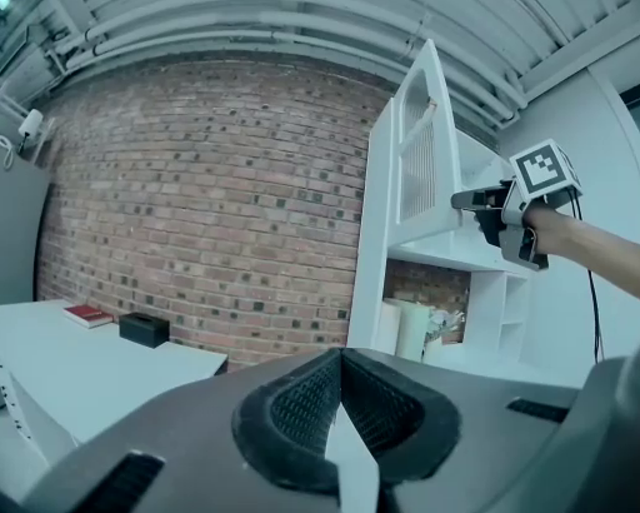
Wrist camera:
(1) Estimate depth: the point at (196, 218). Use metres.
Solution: 0.781 metres
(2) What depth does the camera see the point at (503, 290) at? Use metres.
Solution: 0.661 metres
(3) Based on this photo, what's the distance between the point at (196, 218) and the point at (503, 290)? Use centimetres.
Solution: 146.9 centimetres
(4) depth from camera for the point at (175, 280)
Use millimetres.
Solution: 750 millimetres
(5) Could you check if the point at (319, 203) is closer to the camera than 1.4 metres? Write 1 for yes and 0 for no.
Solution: 1
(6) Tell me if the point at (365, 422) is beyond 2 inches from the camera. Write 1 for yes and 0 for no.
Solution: 1
